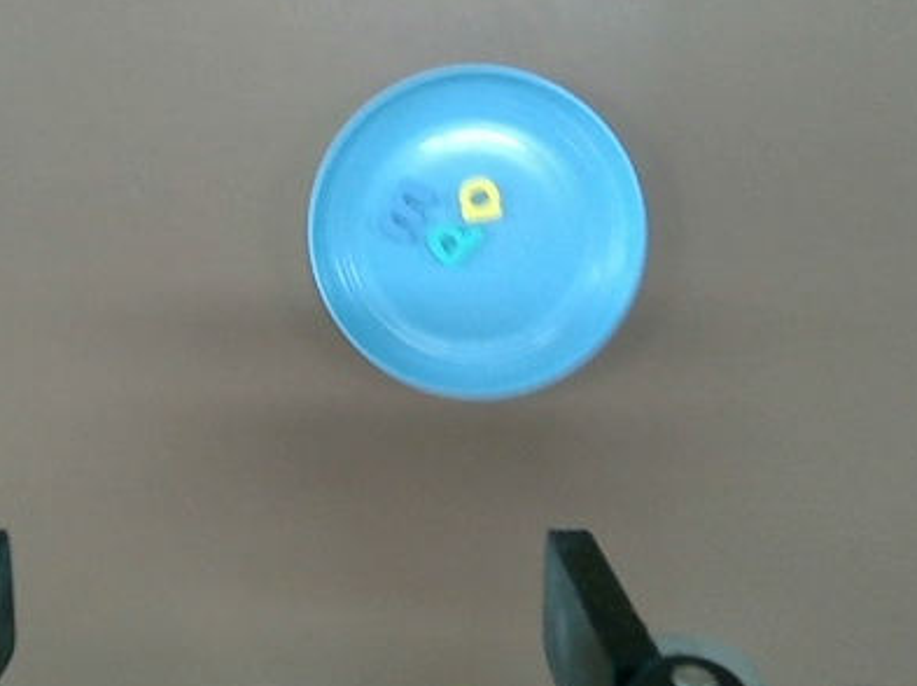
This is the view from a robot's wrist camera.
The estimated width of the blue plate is 19.6 cm.
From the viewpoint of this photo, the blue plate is 54.5 cm away.
